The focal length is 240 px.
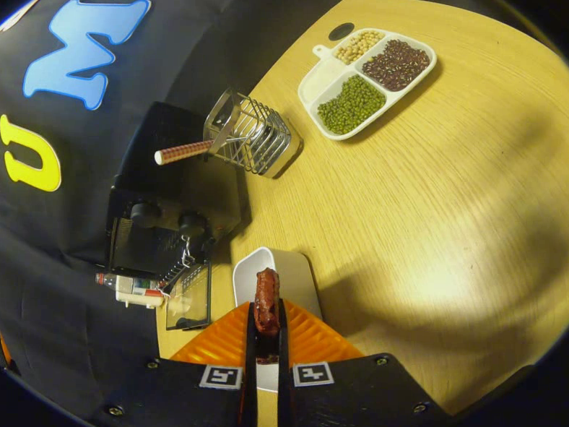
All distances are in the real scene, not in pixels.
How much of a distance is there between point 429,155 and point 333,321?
0.548ft

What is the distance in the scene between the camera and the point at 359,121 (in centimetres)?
18.9

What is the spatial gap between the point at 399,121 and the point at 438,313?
16.9 centimetres

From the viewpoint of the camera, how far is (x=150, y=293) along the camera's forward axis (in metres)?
0.566

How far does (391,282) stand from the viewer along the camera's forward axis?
0.147 meters

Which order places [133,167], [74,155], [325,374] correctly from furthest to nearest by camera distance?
[74,155], [133,167], [325,374]

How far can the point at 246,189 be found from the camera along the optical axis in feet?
1.168

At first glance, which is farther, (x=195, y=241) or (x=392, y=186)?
(x=195, y=241)

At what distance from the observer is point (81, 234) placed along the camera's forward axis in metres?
0.668

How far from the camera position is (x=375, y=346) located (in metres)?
0.136

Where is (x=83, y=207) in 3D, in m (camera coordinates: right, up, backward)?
(-0.710, 0.014, -0.591)

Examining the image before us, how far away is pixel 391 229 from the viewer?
160 millimetres

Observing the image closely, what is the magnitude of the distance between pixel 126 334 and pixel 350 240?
53.42 inches

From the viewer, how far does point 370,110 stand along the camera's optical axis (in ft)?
0.594

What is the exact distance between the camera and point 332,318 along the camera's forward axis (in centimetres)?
17.5

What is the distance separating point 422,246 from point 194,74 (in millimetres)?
508

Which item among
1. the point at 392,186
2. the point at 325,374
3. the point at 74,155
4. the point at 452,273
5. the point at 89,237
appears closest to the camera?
the point at 325,374

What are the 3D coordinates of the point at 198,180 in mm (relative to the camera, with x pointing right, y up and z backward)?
(-115, 49, -293)

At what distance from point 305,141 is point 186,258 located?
25.6cm

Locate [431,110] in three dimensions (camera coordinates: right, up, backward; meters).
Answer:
(0.122, 0.091, -0.142)

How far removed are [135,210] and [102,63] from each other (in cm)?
42.4

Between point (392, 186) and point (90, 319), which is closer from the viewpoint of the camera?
point (392, 186)

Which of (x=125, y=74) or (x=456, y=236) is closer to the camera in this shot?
(x=456, y=236)
